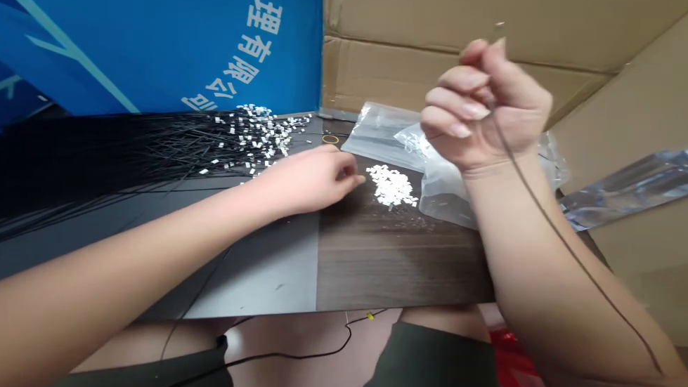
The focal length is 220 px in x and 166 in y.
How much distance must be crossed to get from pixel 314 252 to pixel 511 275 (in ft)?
0.65

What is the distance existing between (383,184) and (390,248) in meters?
0.13

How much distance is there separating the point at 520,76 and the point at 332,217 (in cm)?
25.8

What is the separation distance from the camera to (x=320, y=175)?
216 mm

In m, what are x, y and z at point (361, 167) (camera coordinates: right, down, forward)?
(0.030, -0.060, 0.373)

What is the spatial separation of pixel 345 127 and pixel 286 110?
0.14m

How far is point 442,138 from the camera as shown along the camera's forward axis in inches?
8.12

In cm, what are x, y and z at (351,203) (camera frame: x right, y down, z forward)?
(1.1, 1.7, 32.0)

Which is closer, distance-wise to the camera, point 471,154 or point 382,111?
point 471,154

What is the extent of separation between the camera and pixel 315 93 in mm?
435

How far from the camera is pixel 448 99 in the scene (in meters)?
0.16

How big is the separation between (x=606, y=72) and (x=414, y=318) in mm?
566

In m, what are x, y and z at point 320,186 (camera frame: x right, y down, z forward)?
(-0.022, -0.009, 0.214)

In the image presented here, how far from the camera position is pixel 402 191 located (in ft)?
1.12

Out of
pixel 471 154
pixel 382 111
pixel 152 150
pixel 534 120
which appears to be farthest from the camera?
pixel 382 111

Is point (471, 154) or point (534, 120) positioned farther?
point (471, 154)

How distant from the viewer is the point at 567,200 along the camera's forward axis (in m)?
0.30

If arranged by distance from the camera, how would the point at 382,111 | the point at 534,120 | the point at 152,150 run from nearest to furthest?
1. the point at 534,120
2. the point at 152,150
3. the point at 382,111

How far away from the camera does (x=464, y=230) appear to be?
30.1 centimetres

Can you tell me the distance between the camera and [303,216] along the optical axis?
29.7 centimetres

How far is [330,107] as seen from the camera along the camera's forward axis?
0.44 metres

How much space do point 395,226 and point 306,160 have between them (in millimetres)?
167
